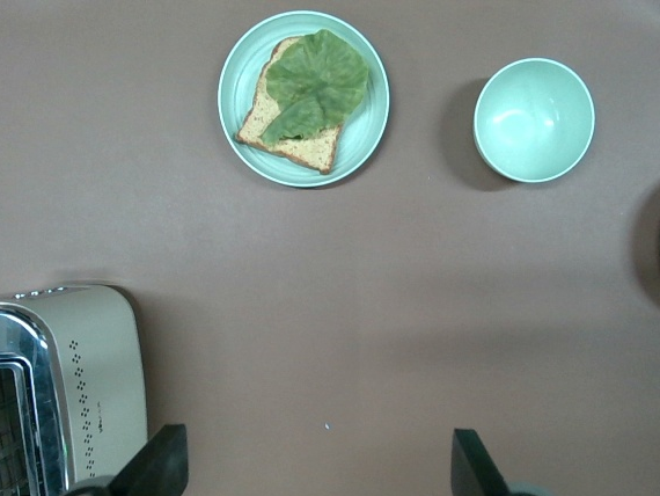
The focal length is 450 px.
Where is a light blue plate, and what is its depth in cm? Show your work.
Location: (364, 128)
Edges: (242, 37), (365, 160)
Apparent size = sqrt((365 - 242)**2 + (160 - 37)**2) = 174 px
Actual size ~ 20.2 cm
Distance = focal length * actual size / apparent size = 450 * 20.2 / 174 = 52.2 cm
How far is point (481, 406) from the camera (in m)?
0.578
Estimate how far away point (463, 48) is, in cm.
53.8
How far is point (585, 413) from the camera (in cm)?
58.1
